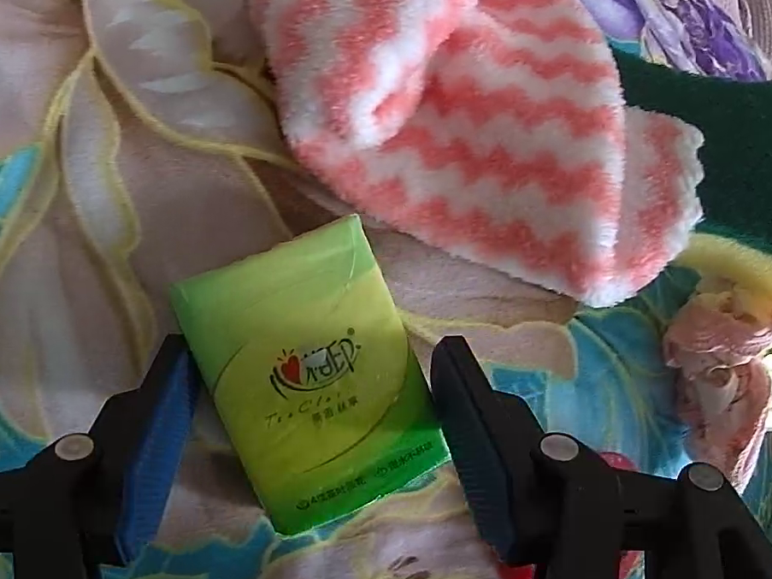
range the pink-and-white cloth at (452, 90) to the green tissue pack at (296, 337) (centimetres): 7.5
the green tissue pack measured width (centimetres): 4.4
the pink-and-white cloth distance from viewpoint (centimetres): 13.3
